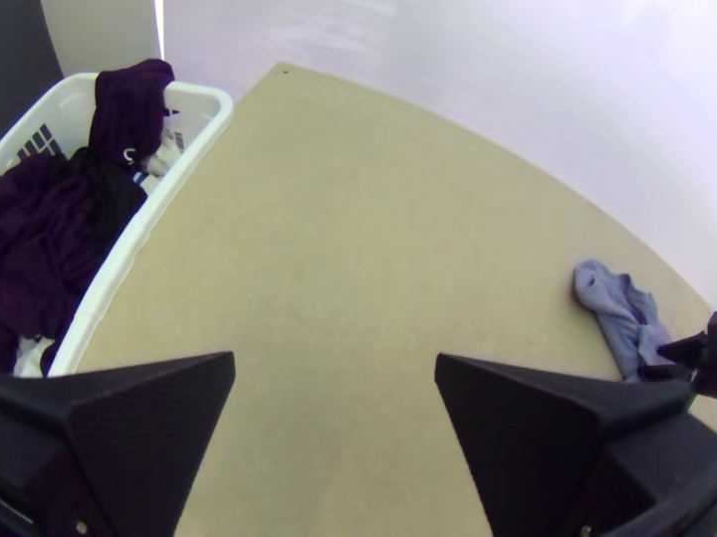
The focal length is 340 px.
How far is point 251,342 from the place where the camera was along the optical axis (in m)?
0.281

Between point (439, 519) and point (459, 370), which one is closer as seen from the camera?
point (459, 370)

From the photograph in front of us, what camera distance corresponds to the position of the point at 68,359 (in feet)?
0.705

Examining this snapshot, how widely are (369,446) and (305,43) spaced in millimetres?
651

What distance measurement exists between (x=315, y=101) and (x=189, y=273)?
0.297 metres

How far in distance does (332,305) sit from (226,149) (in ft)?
0.739

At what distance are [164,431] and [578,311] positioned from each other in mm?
468

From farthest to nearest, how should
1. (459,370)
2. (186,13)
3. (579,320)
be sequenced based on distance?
(186,13)
(579,320)
(459,370)

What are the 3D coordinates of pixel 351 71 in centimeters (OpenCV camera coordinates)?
(-0.8, -37.6, 57.7)

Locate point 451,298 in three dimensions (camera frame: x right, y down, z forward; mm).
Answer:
(97, 31, 347)

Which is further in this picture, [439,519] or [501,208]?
[501,208]

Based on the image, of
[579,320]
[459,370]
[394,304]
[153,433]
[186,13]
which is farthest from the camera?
[186,13]

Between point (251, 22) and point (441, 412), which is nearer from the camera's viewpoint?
point (441, 412)

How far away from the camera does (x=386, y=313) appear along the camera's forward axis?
323 millimetres

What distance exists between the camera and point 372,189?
386 mm

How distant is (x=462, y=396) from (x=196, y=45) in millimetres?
820

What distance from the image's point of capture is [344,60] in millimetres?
561

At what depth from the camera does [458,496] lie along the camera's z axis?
0.258m

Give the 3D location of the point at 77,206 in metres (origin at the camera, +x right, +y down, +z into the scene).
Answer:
(-0.404, -0.094, 0.368)

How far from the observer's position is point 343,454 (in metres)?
0.257

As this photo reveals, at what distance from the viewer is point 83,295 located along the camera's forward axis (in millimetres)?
361

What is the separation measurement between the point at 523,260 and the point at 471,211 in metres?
0.090

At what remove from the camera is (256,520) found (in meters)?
0.214
